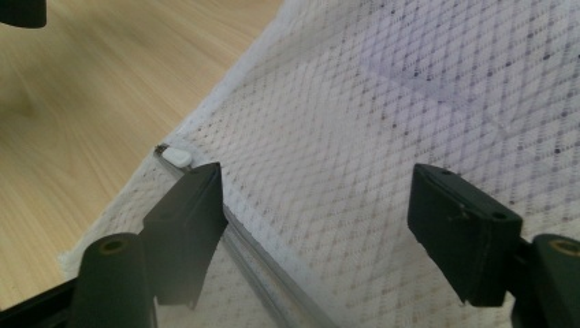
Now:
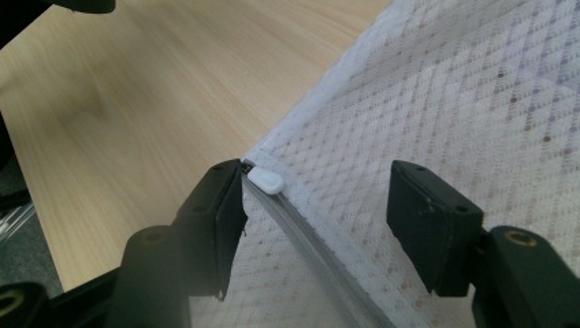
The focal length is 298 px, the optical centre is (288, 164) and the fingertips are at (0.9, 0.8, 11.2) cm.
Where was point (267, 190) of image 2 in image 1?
[177, 164]
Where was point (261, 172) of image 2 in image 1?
[174, 151]
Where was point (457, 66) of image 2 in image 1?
[322, 64]
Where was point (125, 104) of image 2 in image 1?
[54, 103]
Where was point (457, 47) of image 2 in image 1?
[321, 50]
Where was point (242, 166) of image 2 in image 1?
[158, 147]
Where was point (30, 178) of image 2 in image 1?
out of view
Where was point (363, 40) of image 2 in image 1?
[259, 40]
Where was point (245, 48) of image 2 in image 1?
[167, 54]
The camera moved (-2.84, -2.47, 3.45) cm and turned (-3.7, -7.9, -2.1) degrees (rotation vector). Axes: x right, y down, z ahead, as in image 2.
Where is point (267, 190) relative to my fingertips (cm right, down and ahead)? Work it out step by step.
Match in image 1: (177, 164)
Lens distortion: small
With the camera's turn undone = (177, 164) rotated by (3.7, 7.9, 2.1) degrees = (222, 142)
Shift in y = 142 − 190 = -48 px
Pixels from centre = 142 − 164 = -22 px
Depth = (focal length × move down − pixels from centre × move ahead) / shift = (298 × (-2.47) − (-22) × 3.45) / (-48) = (-736.06 − (-75.9)) / (-48) = -660.16 / (-48) = 13.8 cm
Right of the camera = (x − centre x) × depth / focal length = (267 − 288) × 13.8 / 298 = -1.0 cm
Down from the camera = (y − centre y) × depth / focal length = (190 − 164) × 13.8 / 298 = 1.2 cm
From the fingertips = (right, down, depth) − fingertips = (-1.0, 1.2, 13.8) − (0.9, 0.8, 11.2) = (-1.9, 0.4, 2.6) cm
Between the fingers? no
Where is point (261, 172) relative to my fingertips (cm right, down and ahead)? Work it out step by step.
Match in image 1: (174, 151)
Lens distortion: small
With the camera's turn undone = (174, 151) rotated by (3.7, 7.9, 2.1) degrees = (219, 129)
Shift in y = 129 − 172 = -43 px
Pixels from centre = 129 − 164 = -35 px
Depth = (focal length × move down − pixels from centre × move ahead) / shift = (298 × (-2.47) − (-35) × 3.45) / (-43) = (-736.06 − (-120.75)) / (-43) = -615.31 / (-43) = 14.3 cm
Right of the camera = (x − centre x) × depth / focal length = (261 − 288) × 14.3 / 298 = -1.3 cm
Down from the camera = (y − centre y) × depth / focal length = (172 − 164) × 14.3 / 298 = 0.4 cm
From the fingertips = (right, down, depth) − fingertips = (-1.3, 0.4, 14.3) − (0.9, 0.8, 11.2) = (-2.2, -0.4, 3.1) cm
Between the fingers? no
